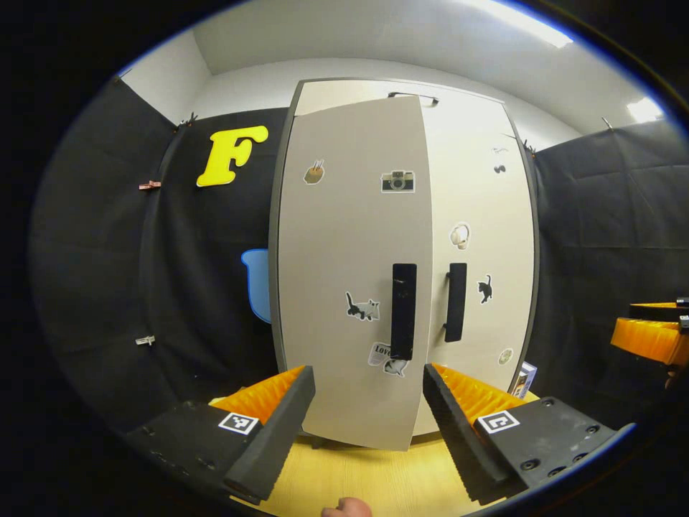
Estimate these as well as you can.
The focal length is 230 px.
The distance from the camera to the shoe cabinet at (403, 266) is 29 cm.
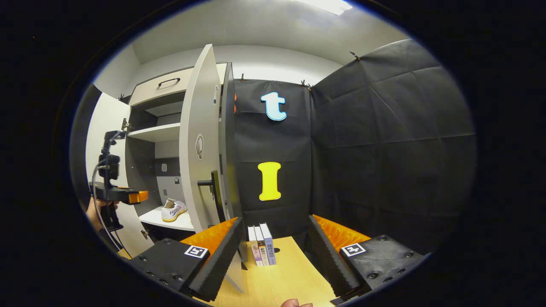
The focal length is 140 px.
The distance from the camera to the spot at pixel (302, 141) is 111 cm.
